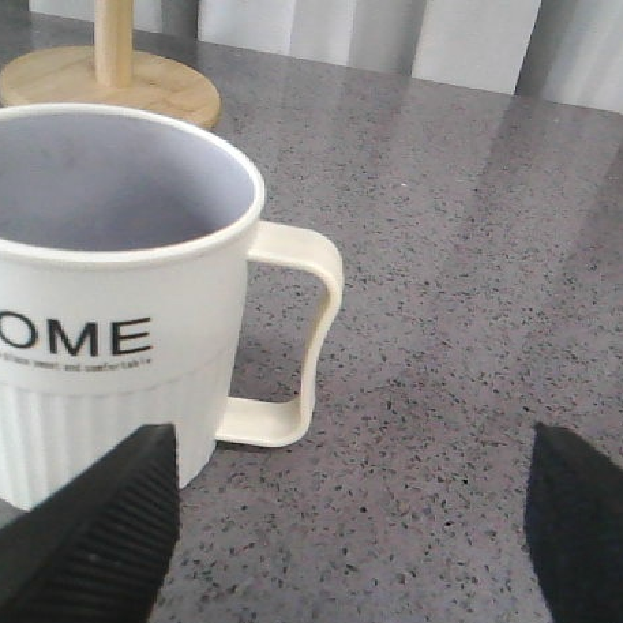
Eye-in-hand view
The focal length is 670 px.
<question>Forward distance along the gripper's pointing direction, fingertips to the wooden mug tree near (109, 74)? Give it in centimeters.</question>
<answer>35 cm.</answer>
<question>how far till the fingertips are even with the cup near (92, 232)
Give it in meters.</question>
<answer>0.12 m.</answer>
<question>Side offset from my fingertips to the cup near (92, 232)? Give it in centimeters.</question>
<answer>Left: 9 cm.</answer>
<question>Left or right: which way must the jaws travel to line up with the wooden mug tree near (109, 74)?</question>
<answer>Left.</answer>
